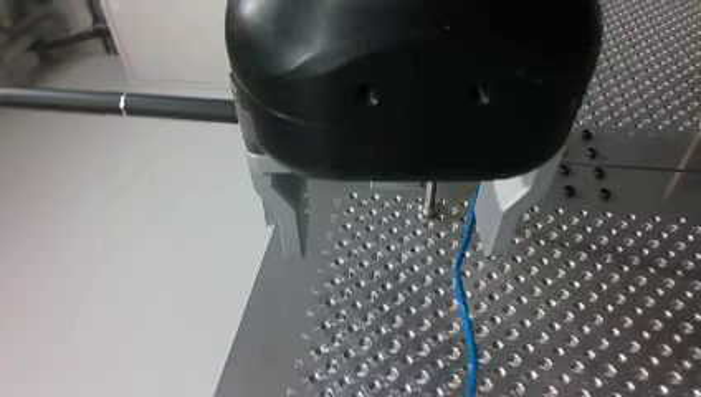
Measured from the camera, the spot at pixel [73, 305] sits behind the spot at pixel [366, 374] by 934 millimeters.
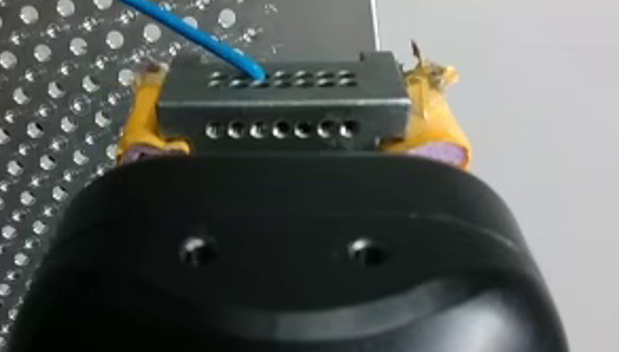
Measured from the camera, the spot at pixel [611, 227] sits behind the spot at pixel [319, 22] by 68 millimeters.
